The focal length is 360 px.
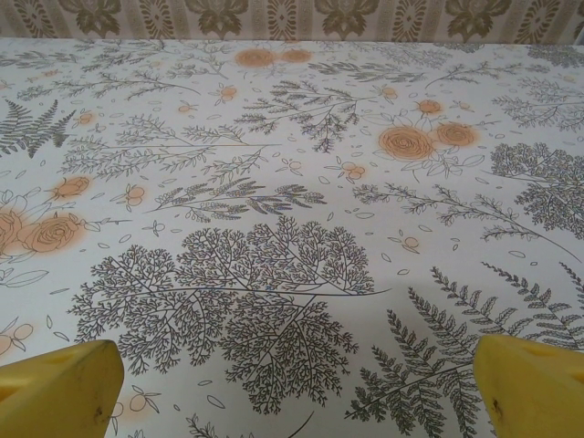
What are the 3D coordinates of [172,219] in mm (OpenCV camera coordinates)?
(-75, 0, 218)

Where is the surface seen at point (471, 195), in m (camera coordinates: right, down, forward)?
(0.115, -0.015, 0.231)

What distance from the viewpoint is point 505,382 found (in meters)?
0.08

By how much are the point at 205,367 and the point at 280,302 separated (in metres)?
0.05

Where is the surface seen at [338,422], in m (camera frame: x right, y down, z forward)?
(0.018, 0.085, 0.147)

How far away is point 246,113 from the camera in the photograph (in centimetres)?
29.1

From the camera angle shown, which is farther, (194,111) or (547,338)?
(194,111)

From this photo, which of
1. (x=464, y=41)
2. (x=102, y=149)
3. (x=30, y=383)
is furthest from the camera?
(x=464, y=41)

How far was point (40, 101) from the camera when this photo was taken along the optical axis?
304mm

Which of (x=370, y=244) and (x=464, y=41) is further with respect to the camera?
(x=464, y=41)

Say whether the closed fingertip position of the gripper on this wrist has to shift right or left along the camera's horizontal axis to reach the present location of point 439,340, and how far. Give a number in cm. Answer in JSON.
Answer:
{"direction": "right", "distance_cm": 6.8}

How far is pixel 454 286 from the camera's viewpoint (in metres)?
0.19

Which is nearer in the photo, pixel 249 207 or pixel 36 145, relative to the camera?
pixel 249 207

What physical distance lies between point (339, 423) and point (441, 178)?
0.552ft

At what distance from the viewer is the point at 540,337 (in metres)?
0.17

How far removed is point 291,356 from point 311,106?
0.21 m

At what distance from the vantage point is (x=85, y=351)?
81mm

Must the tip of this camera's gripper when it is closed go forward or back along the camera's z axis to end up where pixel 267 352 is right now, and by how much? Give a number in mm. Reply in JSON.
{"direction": "forward", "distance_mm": 72}

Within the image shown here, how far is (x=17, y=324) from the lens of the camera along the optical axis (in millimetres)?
174

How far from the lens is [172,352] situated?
6.52 inches

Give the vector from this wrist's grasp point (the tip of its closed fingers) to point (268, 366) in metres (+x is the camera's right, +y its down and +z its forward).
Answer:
(-0.013, 0.032, 0.068)

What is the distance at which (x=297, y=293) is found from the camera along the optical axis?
0.19m

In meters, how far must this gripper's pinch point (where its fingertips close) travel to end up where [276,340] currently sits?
0.08

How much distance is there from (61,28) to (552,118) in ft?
1.70

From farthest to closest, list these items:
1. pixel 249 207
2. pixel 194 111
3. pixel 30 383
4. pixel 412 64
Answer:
pixel 412 64 → pixel 194 111 → pixel 249 207 → pixel 30 383

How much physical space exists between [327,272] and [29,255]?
169mm

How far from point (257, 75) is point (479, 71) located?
8.31 inches
